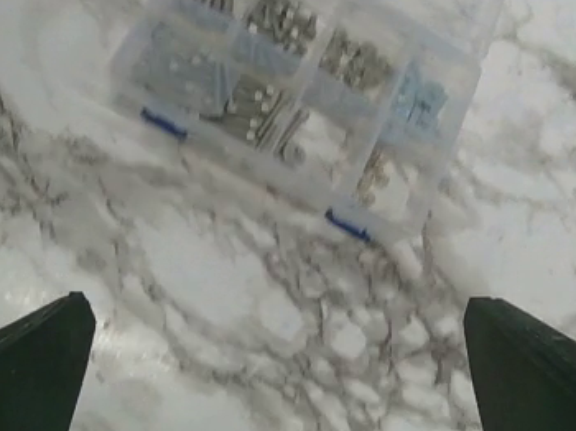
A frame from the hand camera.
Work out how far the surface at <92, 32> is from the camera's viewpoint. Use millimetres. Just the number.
395
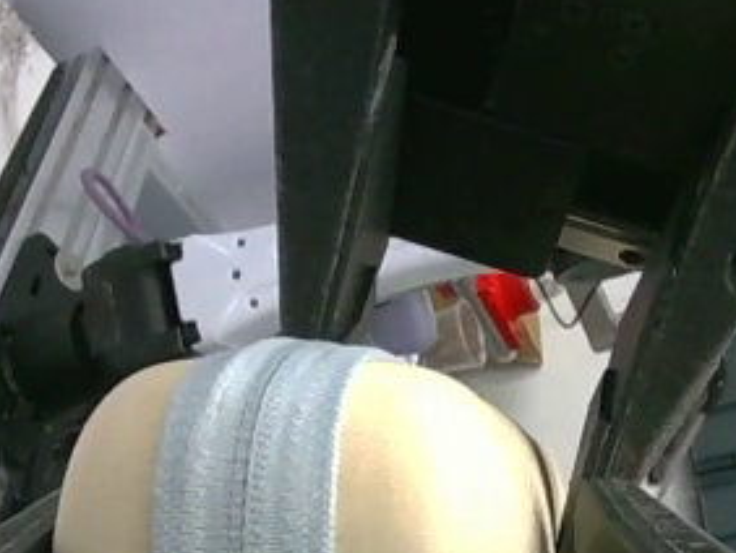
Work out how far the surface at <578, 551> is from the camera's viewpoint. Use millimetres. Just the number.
107
